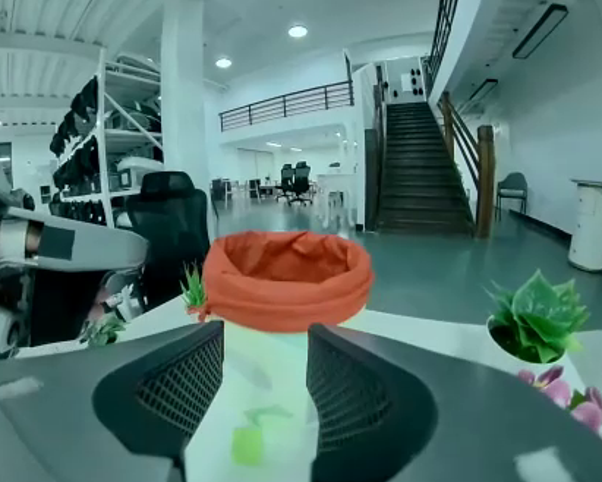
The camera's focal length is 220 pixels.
### Need depth of the spot at pixel 306,192 from the camera. Reply in plain English.
192.1 inches, roughly.

### Tell me how far into the scene the spot at pixel 71,224 sits, measured from the camera. Reply in plain English.
3.8 inches.

### Length of the straight line joining the spot at pixel 104,268 and the spot at pixel 71,224? Reply in plain English.
They're about 1.5 inches apart.

### How far off is the spot at pixel 135,224 from whoever took this picture? Reply in plain English.
Roughly 44.2 inches.

### In this image, which is closer: the spot at pixel 426,312 or the spot at pixel 104,268? Reply in plain English.
The spot at pixel 104,268 is closer.

